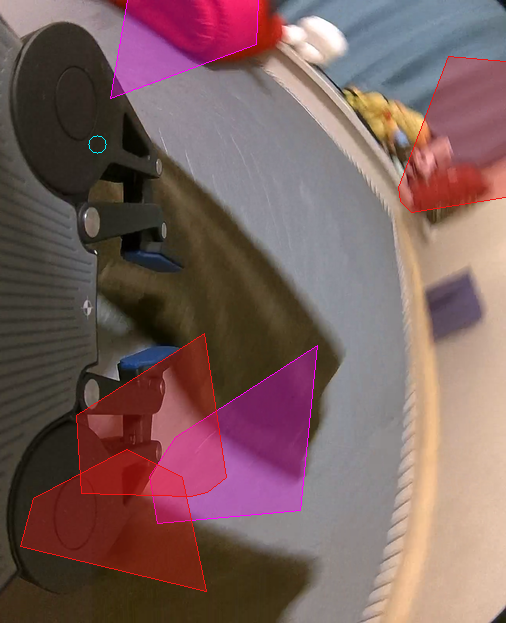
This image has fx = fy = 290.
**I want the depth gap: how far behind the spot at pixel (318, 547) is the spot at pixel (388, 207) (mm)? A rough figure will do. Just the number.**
844

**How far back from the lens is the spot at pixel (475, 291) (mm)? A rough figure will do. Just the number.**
803

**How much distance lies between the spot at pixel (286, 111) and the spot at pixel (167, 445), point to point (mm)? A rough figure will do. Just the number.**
936

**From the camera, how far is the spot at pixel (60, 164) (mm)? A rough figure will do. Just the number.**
45

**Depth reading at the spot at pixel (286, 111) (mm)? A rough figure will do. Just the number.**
749

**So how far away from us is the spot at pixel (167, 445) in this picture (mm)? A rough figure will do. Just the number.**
194

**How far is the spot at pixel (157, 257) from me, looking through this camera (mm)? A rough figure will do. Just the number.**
97

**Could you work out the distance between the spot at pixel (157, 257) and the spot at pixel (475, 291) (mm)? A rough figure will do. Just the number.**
1128

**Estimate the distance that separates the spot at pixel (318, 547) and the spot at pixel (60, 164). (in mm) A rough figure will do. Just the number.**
376

